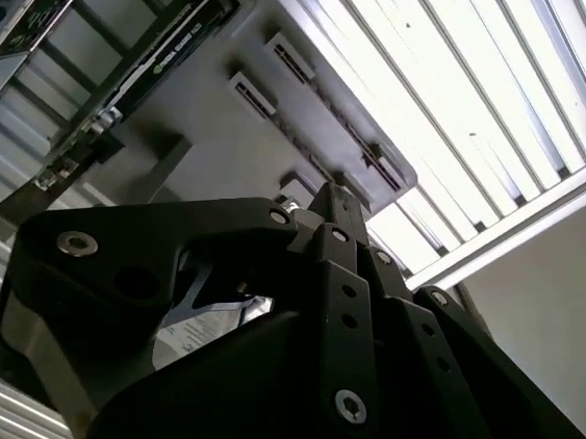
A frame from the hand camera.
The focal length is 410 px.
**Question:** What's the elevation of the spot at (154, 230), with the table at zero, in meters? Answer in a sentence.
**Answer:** Measured up from the table, the spot at (154, 230) is at 0.232 metres.

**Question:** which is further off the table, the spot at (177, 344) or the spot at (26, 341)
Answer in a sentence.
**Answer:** The one that's higher is the spot at (26, 341).

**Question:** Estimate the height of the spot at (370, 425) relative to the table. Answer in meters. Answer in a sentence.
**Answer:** Measured up from the table, the spot at (370, 425) is at 0.270 metres.

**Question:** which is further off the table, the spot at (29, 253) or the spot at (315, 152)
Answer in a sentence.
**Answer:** The one that's higher is the spot at (29, 253).

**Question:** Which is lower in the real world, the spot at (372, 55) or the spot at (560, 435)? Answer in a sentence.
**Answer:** The one that's lower is the spot at (372, 55).

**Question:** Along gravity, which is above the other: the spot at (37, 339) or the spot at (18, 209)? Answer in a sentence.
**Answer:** The one that's higher is the spot at (37, 339).

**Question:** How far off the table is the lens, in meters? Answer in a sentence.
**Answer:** The lens's height over the table is 0.307 metres.

